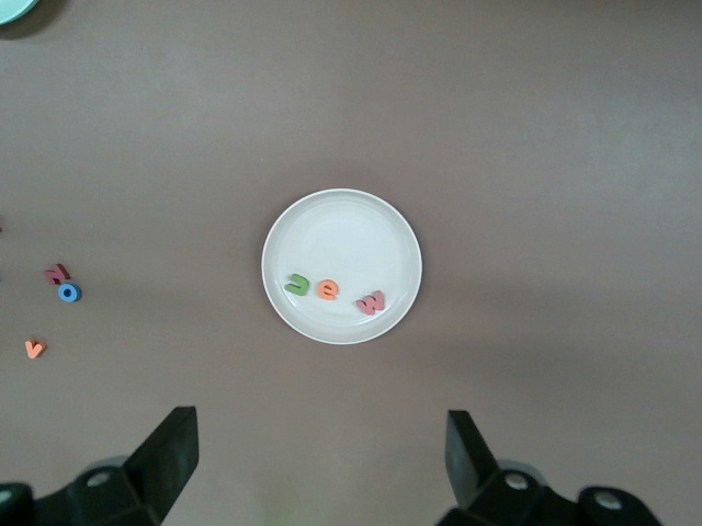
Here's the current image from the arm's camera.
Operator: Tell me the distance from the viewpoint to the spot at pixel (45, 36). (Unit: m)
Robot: 0.500m
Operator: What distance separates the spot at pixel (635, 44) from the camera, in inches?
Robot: 19.1in
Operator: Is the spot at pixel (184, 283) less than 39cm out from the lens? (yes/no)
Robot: no
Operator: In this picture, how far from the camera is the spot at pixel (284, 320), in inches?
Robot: 21.4in
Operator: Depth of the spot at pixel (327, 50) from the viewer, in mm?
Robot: 495mm
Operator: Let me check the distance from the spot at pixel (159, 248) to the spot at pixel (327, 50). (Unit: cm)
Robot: 32.4cm
